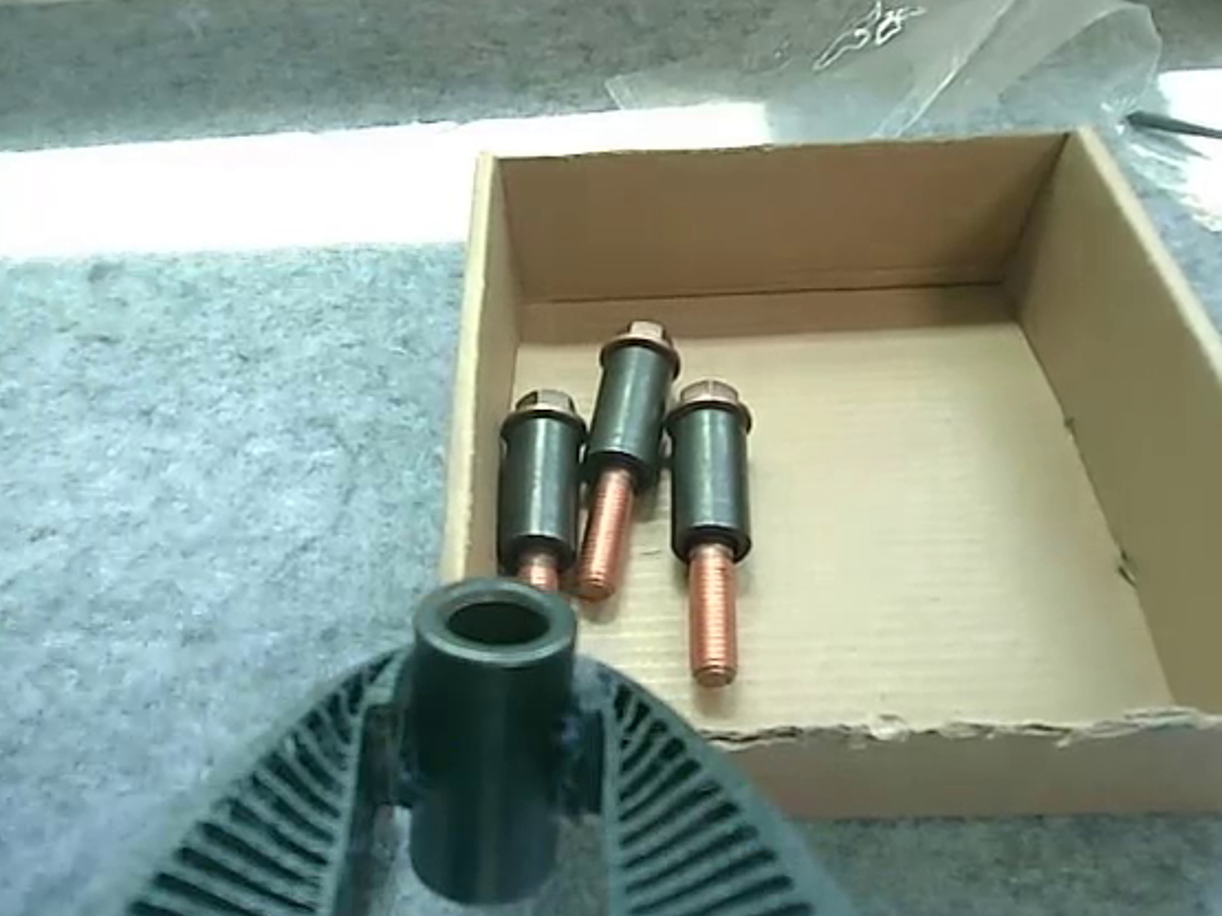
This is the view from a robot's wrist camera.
How far away does the black sleeve sit from the point where this was shot in m? Number only. -> 0.113
Width of the black sleeve please. (in m) Number only. -> 0.019
What is the longest dimension of the black sleeve in m? Number only. -> 0.038
